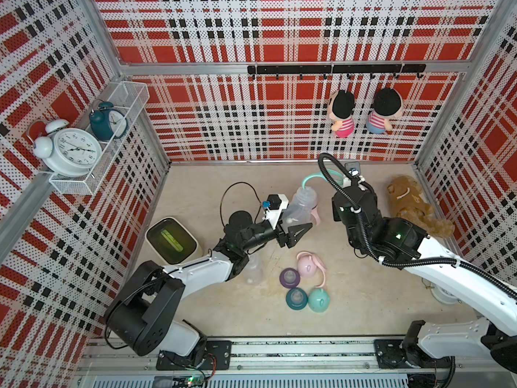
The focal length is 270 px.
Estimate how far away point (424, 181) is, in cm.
122.8
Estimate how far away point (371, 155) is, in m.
1.263
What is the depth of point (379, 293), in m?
0.864
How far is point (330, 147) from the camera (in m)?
1.258
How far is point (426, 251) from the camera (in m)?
0.461
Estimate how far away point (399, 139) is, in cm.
119.8
